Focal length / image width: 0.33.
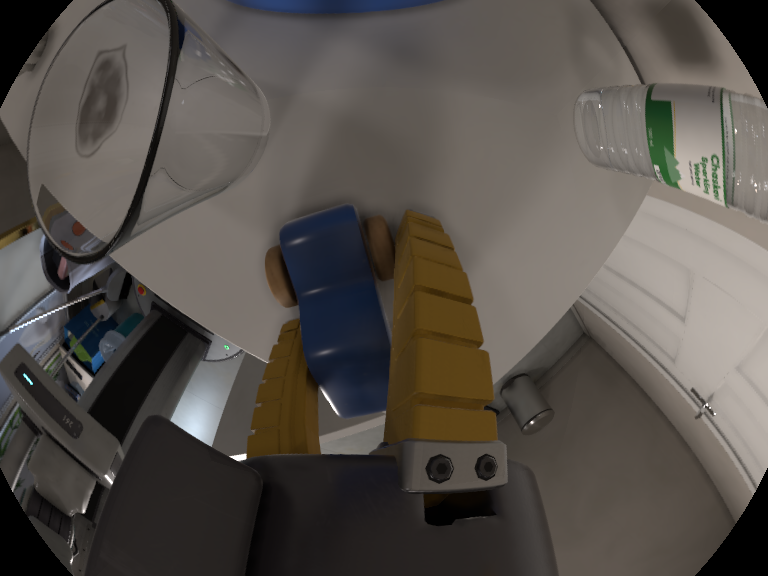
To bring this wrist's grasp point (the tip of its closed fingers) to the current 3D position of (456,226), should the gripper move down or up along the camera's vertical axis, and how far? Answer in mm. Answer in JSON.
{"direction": "up", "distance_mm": 51}

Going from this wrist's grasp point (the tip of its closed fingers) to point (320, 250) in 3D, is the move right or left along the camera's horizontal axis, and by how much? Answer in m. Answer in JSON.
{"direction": "left", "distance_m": 0.027}

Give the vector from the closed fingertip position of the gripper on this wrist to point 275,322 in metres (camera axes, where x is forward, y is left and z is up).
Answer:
(0.016, 0.071, -0.008)

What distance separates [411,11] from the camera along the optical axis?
80mm

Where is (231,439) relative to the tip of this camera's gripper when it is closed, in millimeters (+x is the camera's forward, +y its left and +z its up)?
(166, 243, -227)

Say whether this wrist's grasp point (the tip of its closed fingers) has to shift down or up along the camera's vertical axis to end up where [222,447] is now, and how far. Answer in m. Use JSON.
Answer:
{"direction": "down", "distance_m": 0.242}

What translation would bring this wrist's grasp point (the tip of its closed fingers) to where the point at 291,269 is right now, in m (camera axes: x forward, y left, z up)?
(-0.033, 0.041, 0.023)

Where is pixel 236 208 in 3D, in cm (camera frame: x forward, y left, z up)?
(12.1, 8.2, 4.4)

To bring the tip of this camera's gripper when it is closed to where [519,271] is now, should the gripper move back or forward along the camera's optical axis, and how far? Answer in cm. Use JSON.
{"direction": "forward", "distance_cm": 2.4}

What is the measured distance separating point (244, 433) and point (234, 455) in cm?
4.1

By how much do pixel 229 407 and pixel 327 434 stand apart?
25.6cm

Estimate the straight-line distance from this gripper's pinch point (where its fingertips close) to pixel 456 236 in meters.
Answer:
0.063

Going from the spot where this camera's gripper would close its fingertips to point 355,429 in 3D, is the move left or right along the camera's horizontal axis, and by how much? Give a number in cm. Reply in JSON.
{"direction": "left", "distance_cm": 3.3}

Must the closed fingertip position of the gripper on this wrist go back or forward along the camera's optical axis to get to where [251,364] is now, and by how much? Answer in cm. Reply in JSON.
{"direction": "forward", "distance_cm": 33.3}

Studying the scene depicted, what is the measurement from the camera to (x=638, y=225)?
0.303 m

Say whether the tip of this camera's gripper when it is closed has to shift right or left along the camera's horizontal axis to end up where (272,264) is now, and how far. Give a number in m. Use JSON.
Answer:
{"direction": "left", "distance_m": 0.052}

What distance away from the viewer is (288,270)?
0.357 ft

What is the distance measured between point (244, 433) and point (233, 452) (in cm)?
3.7

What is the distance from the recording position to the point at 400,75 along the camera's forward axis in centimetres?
10.0

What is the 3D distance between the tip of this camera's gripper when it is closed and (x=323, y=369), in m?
0.052
